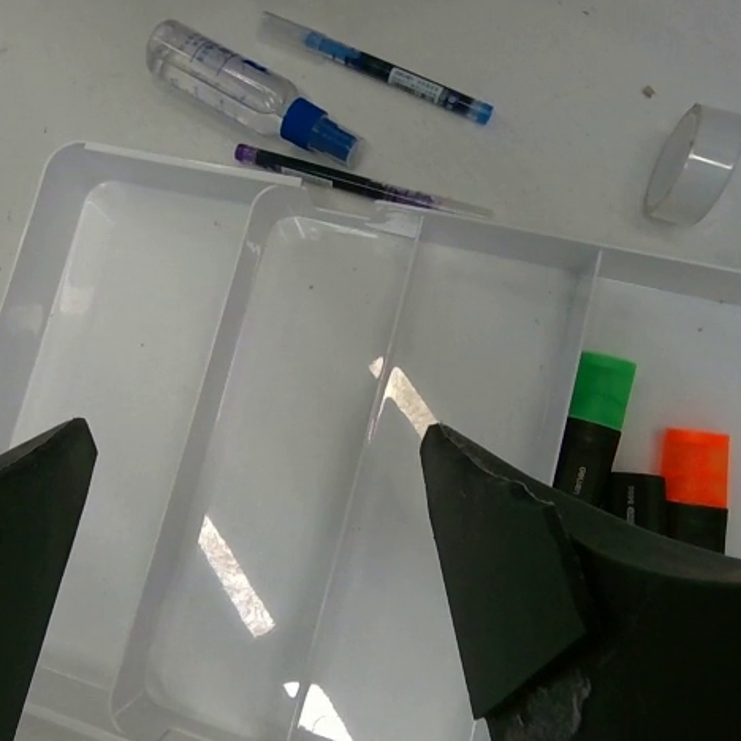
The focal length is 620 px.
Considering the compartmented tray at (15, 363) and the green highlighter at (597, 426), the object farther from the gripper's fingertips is the compartmented tray.
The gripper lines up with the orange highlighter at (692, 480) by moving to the right.
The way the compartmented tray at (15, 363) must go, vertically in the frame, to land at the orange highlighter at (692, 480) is down.
